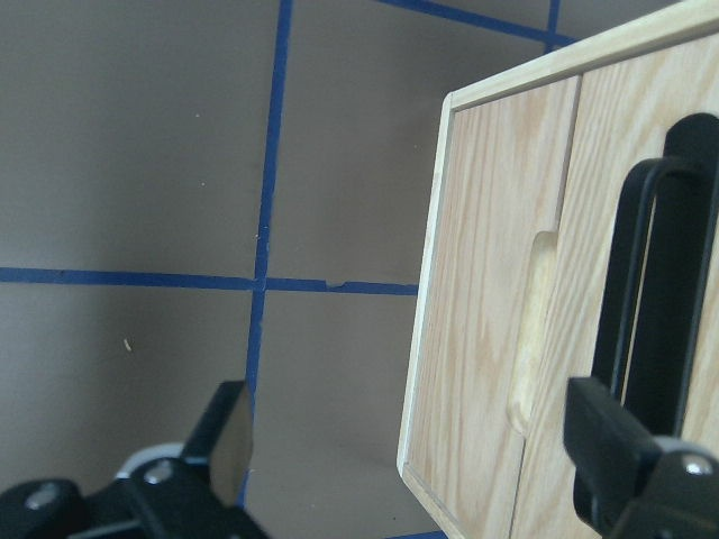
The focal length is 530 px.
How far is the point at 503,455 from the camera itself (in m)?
0.325

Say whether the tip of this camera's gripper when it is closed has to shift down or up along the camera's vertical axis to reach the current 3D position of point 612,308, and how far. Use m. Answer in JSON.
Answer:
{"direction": "up", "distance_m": 0.022}

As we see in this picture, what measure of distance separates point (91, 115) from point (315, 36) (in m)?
0.169

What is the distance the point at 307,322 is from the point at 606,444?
0.321m

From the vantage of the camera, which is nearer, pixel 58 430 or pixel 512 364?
pixel 512 364

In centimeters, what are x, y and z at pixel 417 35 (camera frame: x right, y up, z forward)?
(3.9, 18.7, 42.2)

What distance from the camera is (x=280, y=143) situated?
0.399 meters

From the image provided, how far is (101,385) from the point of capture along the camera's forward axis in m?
0.380

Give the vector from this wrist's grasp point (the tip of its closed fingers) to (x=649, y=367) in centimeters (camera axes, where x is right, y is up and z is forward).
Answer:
(10.5, -0.3, 5.9)

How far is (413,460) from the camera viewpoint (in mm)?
437

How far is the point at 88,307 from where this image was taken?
370 millimetres

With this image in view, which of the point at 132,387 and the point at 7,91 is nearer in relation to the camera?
the point at 7,91

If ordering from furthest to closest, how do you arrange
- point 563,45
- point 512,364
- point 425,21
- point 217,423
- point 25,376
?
1. point 563,45
2. point 425,21
3. point 25,376
4. point 512,364
5. point 217,423

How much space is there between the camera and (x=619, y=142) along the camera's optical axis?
259mm

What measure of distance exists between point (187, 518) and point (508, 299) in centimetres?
27.9

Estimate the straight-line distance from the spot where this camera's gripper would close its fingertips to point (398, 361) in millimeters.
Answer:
297

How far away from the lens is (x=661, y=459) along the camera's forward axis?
0.106 metres

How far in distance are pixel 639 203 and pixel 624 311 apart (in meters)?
0.044

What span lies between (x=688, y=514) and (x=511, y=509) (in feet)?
0.831

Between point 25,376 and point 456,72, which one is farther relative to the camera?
point 456,72

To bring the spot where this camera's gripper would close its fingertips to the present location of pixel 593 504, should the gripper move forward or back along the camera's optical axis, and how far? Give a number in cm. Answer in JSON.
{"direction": "forward", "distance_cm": 6.5}

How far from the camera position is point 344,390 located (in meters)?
0.441

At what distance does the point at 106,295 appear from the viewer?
1.224ft

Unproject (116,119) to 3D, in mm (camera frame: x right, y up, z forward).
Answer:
(-174, 102, 361)

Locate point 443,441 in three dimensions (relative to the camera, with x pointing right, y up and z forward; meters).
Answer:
(0.056, -0.132, 0.397)

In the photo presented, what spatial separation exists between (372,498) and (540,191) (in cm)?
30.6

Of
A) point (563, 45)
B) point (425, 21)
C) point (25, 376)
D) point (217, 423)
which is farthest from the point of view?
point (563, 45)
